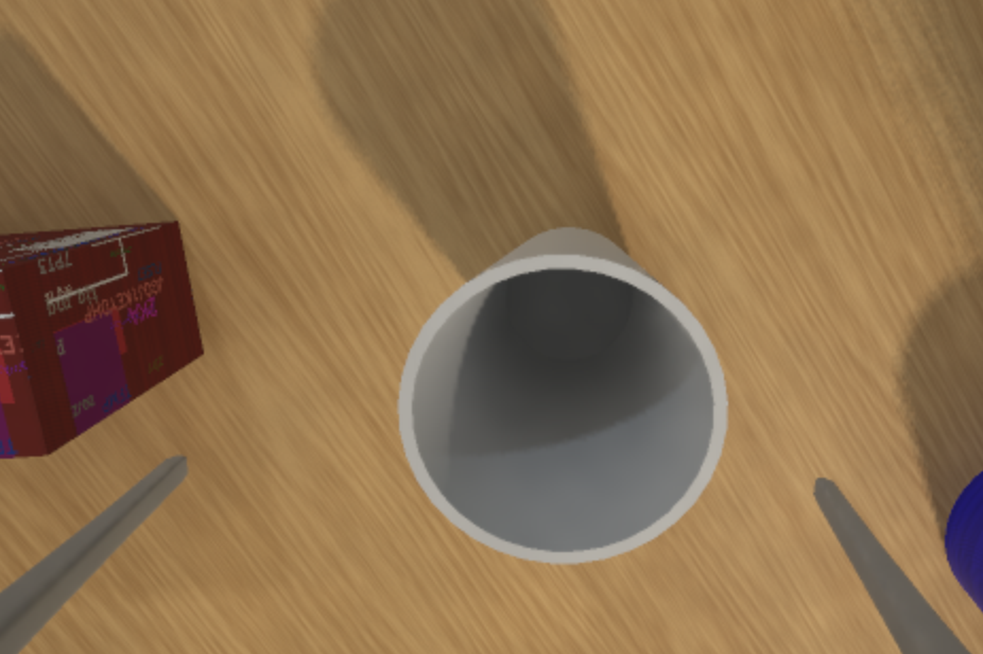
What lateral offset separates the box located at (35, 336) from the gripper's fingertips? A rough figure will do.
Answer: left by 12 cm
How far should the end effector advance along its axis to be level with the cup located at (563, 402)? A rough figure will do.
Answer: 10 cm
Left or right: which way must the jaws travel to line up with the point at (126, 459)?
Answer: left
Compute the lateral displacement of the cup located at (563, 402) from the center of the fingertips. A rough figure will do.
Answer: right by 1 cm
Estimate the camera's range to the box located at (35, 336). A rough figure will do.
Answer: 19 cm
